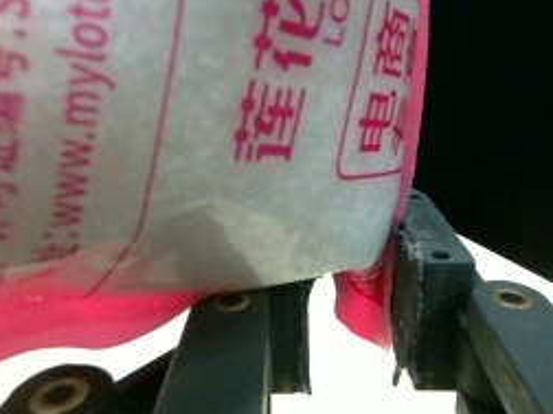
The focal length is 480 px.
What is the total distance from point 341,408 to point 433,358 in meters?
0.121

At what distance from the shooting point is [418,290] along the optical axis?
7.5cm

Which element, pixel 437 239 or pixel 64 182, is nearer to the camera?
pixel 64 182

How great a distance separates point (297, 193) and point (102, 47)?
0.032 metres

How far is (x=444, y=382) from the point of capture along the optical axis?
80mm

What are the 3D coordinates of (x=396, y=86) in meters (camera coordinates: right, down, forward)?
(0.018, -0.018, 0.068)

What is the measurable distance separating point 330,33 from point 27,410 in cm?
5.7

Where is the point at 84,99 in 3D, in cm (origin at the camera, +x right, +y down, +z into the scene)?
(-1.9, -1.0, 4.7)

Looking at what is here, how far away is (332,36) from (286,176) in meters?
0.019

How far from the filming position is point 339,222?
7.4 cm

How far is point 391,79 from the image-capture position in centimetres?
6.7

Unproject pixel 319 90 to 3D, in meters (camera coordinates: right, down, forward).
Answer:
(0.006, -0.015, 0.060)

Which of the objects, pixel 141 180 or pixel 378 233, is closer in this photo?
pixel 141 180

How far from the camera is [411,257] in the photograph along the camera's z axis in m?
0.077

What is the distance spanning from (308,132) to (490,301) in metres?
0.037

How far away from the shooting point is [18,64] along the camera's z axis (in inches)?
1.72

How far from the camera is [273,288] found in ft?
0.255

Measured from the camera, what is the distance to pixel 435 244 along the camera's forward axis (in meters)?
0.078

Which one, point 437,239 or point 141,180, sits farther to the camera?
point 437,239

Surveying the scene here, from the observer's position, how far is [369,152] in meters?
0.070
